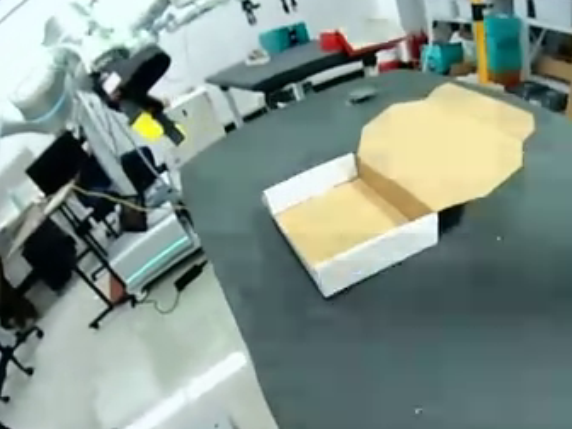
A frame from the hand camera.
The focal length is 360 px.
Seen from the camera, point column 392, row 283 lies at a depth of thirty-five centimetres.
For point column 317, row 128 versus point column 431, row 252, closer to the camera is point column 431, row 252.
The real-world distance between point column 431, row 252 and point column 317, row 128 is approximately forty-seven centimetres.
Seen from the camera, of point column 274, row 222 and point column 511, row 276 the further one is point column 274, row 222.
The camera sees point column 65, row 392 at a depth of one hundred fifty-seven centimetres.
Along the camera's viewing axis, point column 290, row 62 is one hundred sixty-five centimetres out.
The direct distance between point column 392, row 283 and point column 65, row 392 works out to two hundred three centimetres.
